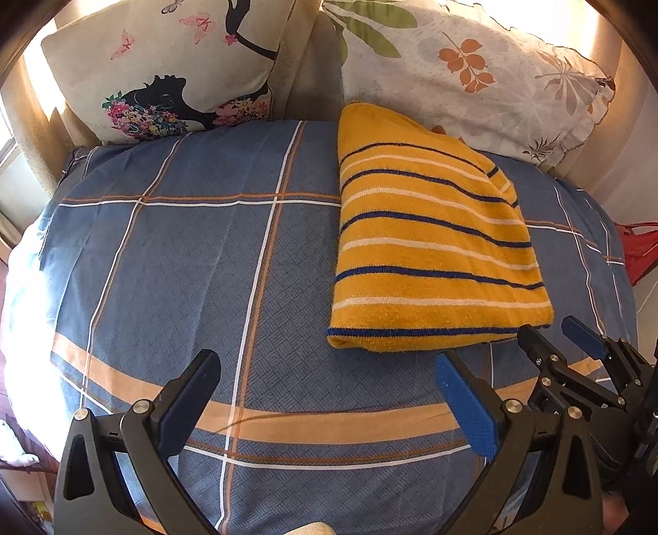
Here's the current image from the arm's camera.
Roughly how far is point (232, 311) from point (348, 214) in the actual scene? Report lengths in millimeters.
119 mm.
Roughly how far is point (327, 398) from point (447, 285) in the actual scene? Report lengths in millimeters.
117 mm.
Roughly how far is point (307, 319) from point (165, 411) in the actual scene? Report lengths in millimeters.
136 mm.
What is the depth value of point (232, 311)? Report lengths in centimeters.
19.2 cm.
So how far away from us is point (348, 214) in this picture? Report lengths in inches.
7.3 in.
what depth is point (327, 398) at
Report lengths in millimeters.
168 mm.
